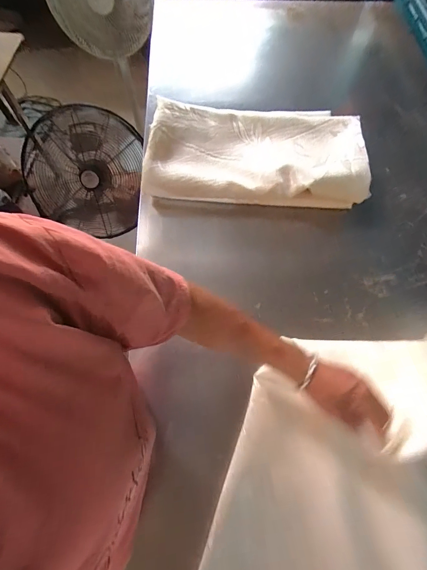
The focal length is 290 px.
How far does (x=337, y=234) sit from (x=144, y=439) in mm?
558

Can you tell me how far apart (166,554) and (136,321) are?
44.9cm

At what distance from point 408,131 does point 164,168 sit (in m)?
0.69

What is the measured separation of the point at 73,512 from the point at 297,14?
54.54 inches

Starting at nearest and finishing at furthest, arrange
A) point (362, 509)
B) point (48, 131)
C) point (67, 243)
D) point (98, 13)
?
point (67, 243), point (362, 509), point (98, 13), point (48, 131)

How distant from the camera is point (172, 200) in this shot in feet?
2.10

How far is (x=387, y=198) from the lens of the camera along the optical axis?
66.5cm

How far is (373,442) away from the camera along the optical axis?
350 mm

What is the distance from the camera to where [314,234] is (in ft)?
2.07

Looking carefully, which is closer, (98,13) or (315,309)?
(315,309)

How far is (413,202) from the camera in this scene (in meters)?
0.66

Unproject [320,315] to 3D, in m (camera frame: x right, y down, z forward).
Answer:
(0.207, 0.059, 0.554)

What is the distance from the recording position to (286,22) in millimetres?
982

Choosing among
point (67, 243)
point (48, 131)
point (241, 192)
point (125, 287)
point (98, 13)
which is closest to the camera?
point (67, 243)

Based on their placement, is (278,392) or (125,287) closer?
(125,287)

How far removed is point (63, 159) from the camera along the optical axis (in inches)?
56.45

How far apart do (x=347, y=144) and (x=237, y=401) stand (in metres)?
0.59

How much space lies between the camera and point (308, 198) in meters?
0.62

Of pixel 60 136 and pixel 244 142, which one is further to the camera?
pixel 60 136

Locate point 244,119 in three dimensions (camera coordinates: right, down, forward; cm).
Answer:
(7.5, -40.0, 69.7)

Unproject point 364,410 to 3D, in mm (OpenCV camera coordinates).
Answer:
(182, 151, 347)

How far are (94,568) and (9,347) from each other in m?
0.19

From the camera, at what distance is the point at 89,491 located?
20.0 centimetres
